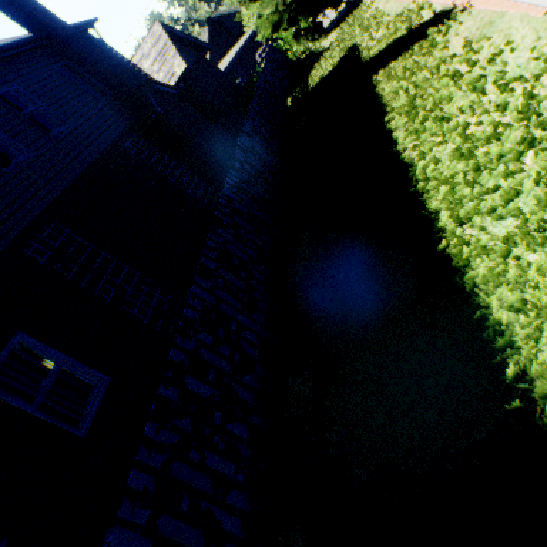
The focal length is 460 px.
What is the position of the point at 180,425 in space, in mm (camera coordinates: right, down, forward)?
(-804, 1280, 4201)

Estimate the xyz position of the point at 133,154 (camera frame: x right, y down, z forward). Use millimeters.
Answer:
(-3835, -3316, 12236)

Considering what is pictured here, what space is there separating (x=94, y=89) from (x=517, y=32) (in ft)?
40.7

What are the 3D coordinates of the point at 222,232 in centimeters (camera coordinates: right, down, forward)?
(-73, -63, 667)

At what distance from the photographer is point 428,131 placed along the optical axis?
16.1ft

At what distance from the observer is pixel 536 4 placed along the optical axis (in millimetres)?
4789

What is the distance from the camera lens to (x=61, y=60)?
12898mm

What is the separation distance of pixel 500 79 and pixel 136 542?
17.2 feet

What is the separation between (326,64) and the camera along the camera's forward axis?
520 inches

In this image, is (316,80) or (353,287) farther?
(316,80)

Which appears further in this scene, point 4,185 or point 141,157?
point 141,157

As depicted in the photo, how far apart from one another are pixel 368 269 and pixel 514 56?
286 centimetres

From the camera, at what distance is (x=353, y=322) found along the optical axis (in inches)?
168

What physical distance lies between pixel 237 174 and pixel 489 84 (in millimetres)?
4703

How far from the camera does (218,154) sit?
47.1 ft

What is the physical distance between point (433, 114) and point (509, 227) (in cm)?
235

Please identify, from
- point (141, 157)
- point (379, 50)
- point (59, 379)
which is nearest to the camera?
point (59, 379)

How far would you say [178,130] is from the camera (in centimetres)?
1373

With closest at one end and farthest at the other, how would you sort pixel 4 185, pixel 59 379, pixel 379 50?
1. pixel 59 379
2. pixel 4 185
3. pixel 379 50

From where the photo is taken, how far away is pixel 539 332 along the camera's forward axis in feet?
8.89

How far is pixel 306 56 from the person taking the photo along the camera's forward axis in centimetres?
1847

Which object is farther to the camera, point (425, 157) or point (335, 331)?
point (425, 157)

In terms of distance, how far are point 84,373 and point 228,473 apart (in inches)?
164
